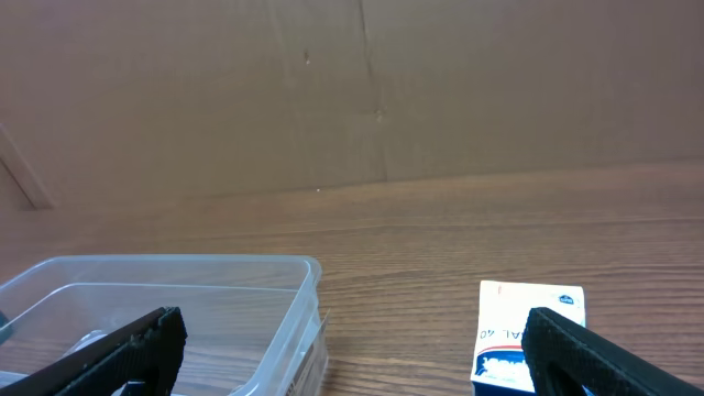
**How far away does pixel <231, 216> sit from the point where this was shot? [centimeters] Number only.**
63.4

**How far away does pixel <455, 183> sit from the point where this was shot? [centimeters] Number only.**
59.1

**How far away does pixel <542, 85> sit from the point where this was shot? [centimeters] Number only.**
52.6

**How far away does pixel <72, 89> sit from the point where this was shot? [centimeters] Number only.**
69.6

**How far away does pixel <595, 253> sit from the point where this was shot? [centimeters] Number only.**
37.5

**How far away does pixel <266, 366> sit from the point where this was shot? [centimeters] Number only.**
20.9

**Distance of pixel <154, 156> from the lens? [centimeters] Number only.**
72.7

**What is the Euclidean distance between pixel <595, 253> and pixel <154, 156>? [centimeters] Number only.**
76.1

